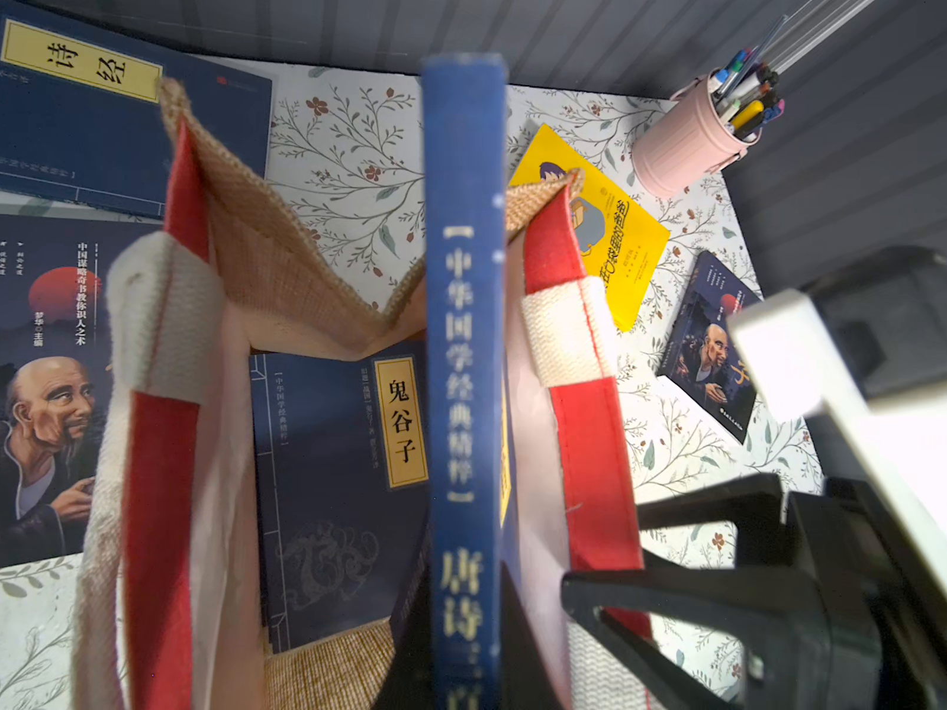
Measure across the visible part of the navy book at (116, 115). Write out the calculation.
Physical span ≈ 13.3 cm
Edges: (98, 206), (133, 38)
Apparent span = √((133 - 98)² + (206 - 38)²) = 172 px
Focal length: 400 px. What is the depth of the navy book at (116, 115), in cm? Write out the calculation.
Depth = focal length × physical span / apparent span = 400 × 13.3 / 172 = 30.9 cm
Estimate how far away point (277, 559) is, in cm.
27.2
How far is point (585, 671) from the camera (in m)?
0.144
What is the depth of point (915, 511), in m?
0.097
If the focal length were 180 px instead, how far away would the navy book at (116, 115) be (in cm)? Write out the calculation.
Depth = focal length × physical span / apparent span = 180 × 13.3 / 172 = 13.9 cm
